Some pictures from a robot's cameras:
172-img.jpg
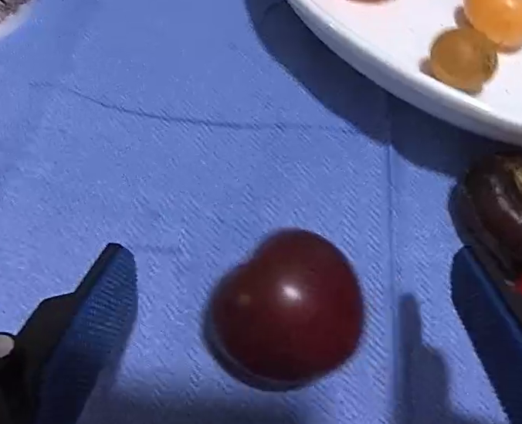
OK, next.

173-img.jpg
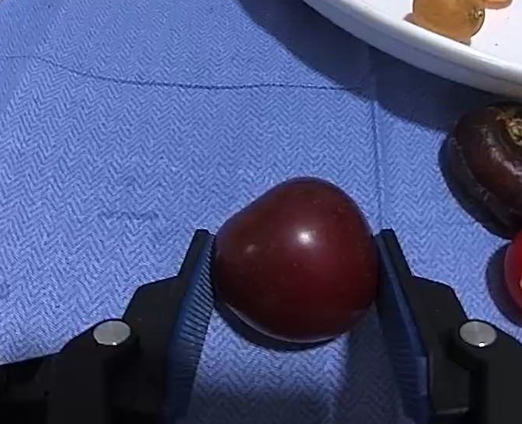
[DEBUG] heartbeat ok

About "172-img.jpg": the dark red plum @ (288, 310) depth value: 11 centimeters
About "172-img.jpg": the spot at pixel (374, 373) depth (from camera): 13 centimeters
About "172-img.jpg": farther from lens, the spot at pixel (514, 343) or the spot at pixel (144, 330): the spot at pixel (144, 330)
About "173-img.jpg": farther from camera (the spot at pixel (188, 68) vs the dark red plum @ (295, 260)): the spot at pixel (188, 68)
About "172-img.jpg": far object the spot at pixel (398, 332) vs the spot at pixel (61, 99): the spot at pixel (61, 99)
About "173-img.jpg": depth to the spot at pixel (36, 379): 8 centimeters
